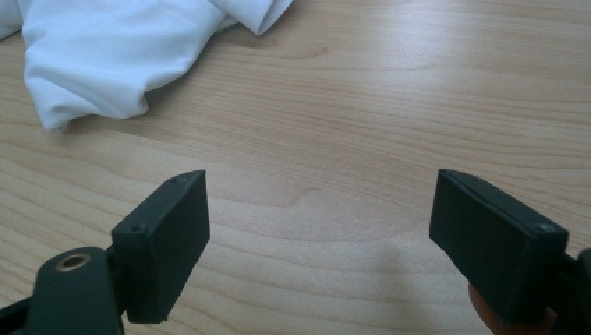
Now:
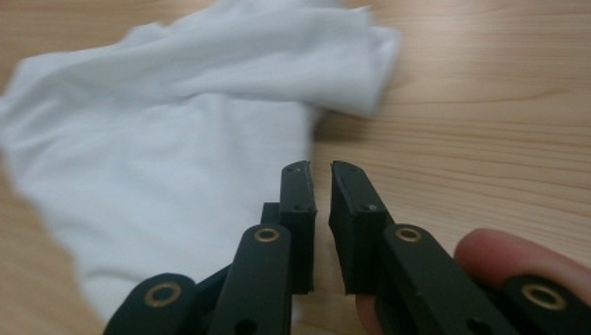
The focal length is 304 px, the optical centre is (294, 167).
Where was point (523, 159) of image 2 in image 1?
[396, 112]
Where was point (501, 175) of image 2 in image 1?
[378, 122]
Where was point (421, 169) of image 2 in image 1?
[320, 116]
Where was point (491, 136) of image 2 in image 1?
[377, 94]
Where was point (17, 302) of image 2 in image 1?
out of view
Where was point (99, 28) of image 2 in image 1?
out of view
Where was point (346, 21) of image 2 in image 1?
out of view
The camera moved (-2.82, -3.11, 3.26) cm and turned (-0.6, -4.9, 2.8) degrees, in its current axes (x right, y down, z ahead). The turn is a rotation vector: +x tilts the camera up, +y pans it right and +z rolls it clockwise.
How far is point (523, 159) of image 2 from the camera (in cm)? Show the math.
Match in image 1: (396, 112)
Lens distortion: small
Corrected for the turn = (396, 112) rotated by (0.6, 4.9, -2.8) degrees = (423, 101)
Parallax in x = 423 − 523 = -100 px
Pixels from centre = 423 − 294 = 129 px
Depth = (focal length × move right − pixels from centre × move ahead) ÷ parallax = (304 × (-2.82) − 129 × 3.26) ÷ (-100) = (-857.28 − 420.54) ÷ (-100) = -1277.82 ÷ (-100) = 12.8 cm
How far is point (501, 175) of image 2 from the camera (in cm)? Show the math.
Match in image 1: (378, 122)
Lens distortion: small
Corrected for the turn = (378, 122) rotated by (0.6, 4.9, -2.8) degrees = (404, 113)
Parallax in x = 404 − 501 = -97 px
Pixels from centre = 404 − 294 = 110 px
Depth = (focal length × move right − pixels from centre × move ahead) ÷ parallax = (304 × (-2.82) − 110 × 3.26) ÷ (-97) = (-857.28 − 358.6) ÷ (-97) = -1215.88 ÷ (-97) = 12.5 cm
